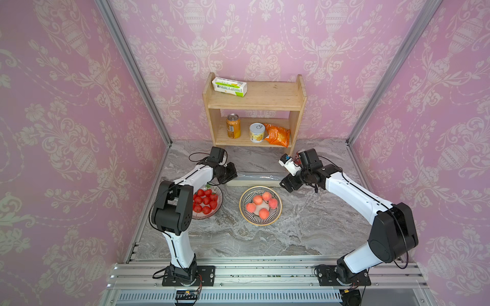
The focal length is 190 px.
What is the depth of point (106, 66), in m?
0.737
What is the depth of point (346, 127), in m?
1.192
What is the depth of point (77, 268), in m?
0.616
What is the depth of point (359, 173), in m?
1.096
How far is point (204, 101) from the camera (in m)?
0.745
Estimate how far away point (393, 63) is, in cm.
86.8
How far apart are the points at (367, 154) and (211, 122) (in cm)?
89.2
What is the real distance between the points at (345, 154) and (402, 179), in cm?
34.9
